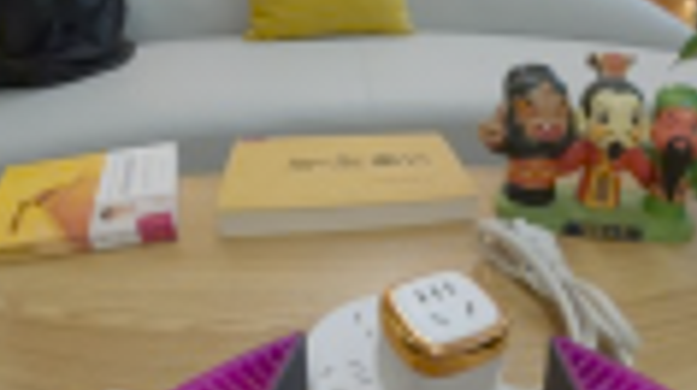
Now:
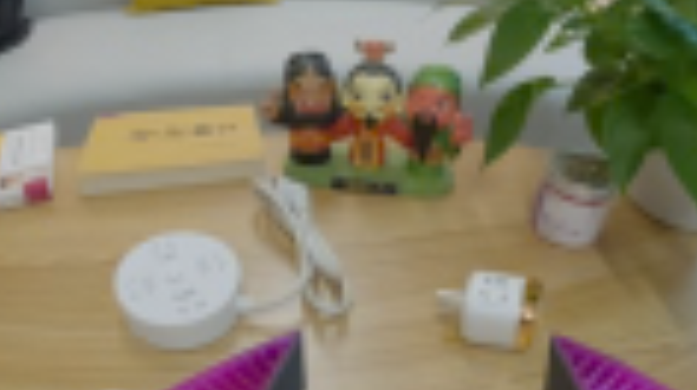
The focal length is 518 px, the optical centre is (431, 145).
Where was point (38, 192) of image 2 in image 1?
[157, 228]
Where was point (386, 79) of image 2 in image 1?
[633, 99]
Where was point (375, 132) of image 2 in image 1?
[613, 165]
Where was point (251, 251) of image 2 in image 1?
hidden
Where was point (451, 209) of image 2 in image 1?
out of view
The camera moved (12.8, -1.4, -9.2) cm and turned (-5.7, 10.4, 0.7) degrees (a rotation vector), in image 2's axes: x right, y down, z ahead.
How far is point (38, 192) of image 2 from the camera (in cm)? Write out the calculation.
In image 1: (157, 228)
Lens distortion: too large to triangulate
Estimated depth ≈ 40.2 cm
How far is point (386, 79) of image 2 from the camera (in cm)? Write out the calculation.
In image 1: (633, 99)
Lens distortion: too large to triangulate
Estimated depth ≈ 48.6 cm
